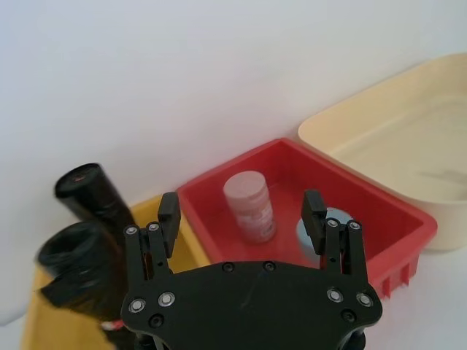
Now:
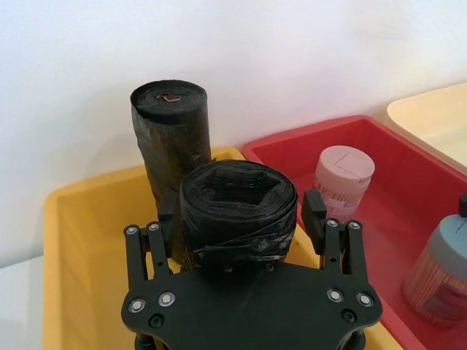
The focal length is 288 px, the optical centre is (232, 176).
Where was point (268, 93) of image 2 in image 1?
[178, 147]
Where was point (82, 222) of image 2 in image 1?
hidden
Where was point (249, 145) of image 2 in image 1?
[180, 189]
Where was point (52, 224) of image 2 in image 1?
[35, 279]
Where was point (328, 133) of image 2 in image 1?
[250, 160]
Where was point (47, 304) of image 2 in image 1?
[22, 333]
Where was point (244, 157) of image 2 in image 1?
hidden
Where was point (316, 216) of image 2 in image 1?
on the gripper
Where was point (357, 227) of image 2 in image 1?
on the gripper
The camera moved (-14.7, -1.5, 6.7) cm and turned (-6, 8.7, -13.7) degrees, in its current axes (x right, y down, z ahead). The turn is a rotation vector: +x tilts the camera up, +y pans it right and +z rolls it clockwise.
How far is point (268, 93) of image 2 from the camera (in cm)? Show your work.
Same point in image 1: (178, 147)
Lens distortion: small
Corrected for the turn = (178, 147) rotated by (6, -8.7, 13.7) degrees = (143, 96)
Disparity in x = 143 - 268 = -125 px
Pixels from centre = 143 - 232 = -89 px
Depth = (focal length * move right - pixels from centre * move ahead) / disparity = (288 * (-14.7) - (-89) * 6.7) / (-125) = (-4233.6 - (-596.3)) / (-125) = -3637.3 / (-125) = 29.1 cm
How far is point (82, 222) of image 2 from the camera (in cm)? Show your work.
Same point in image 1: hidden, so can't triangulate
Depth: about 27.2 cm
